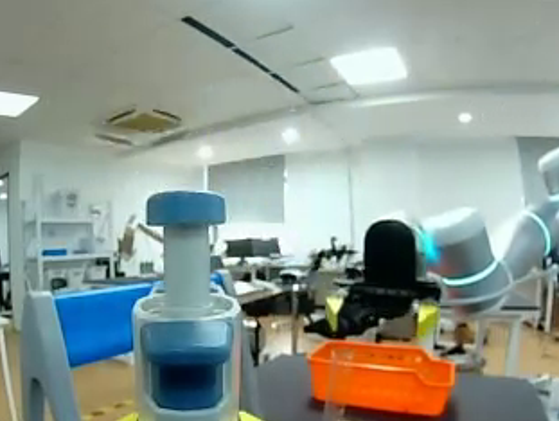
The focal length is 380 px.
At what distance from the camera does point (390, 65) appear (m)? Around 3.18 meters.
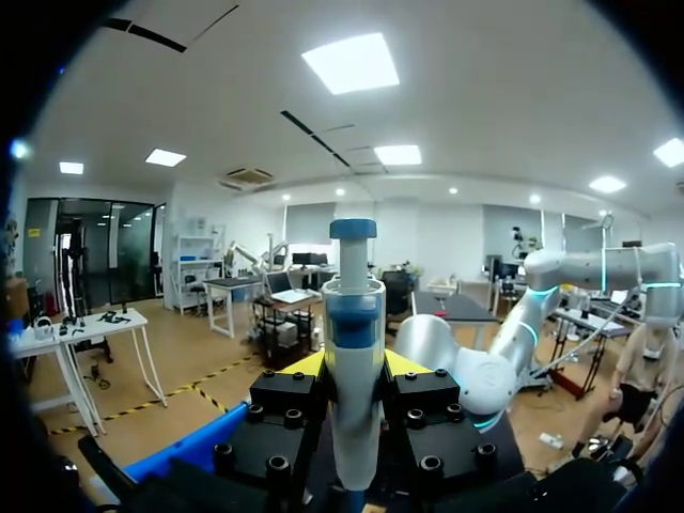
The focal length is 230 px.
At what distance from the camera does point (292, 218) appear (m)? Around 6.22 meters.
